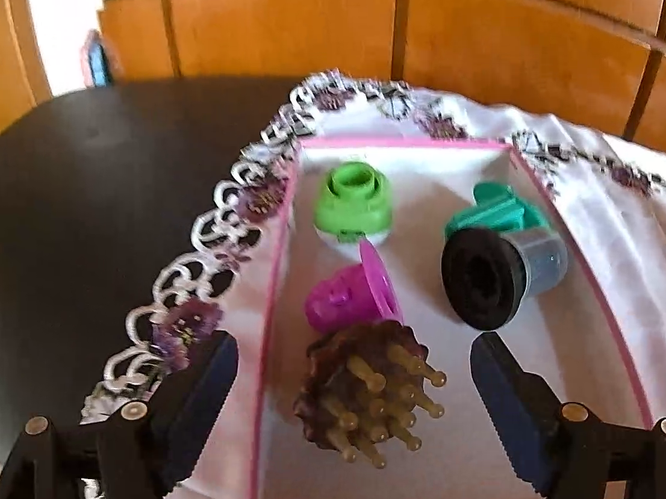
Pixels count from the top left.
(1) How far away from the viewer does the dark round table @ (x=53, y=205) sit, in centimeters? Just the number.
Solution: 29.5
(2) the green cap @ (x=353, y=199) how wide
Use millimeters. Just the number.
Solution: 49
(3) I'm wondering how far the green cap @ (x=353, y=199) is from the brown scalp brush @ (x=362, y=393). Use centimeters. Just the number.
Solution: 12.8
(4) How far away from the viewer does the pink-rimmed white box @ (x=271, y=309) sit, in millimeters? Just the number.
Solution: 184
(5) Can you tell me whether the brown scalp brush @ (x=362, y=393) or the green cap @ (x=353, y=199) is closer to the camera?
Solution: brown scalp brush
